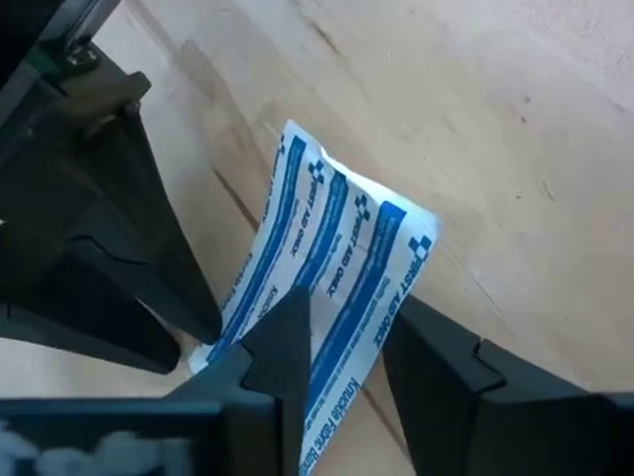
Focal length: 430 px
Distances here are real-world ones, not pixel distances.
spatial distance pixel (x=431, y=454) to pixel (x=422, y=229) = 42mm
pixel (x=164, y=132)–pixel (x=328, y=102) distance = 69mm
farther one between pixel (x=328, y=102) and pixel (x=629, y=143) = Pixel (x=328, y=102)
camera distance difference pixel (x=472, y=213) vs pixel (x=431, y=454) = 24mm
